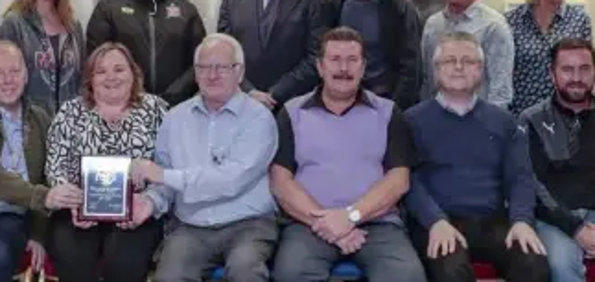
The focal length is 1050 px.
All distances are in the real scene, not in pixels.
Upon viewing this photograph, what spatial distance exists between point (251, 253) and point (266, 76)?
1.16m

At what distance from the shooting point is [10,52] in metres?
4.05

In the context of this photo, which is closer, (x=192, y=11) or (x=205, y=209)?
(x=205, y=209)

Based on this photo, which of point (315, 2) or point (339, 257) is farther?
point (315, 2)

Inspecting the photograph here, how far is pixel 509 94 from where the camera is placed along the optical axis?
4.76 metres

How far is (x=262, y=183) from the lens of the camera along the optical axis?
163 inches

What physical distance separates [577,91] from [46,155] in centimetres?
210

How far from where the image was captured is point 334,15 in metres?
4.95

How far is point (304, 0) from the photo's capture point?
15.9 ft

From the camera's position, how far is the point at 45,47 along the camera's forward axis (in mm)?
4576

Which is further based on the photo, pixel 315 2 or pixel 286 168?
pixel 315 2

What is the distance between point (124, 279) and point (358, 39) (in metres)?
1.29

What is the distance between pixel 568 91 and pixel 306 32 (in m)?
1.21

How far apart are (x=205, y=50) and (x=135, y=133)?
0.43 meters

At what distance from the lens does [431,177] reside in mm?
4229

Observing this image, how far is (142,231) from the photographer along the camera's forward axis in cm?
401

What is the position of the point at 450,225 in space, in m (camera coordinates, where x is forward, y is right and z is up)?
(4.09, 0.57, -0.32)

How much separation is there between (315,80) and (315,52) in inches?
5.0

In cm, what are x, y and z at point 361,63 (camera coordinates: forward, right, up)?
(416, 25, 30)

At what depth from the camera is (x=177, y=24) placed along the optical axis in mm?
4775

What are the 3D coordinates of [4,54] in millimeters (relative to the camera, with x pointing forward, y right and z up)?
(4039, -1148, 340)
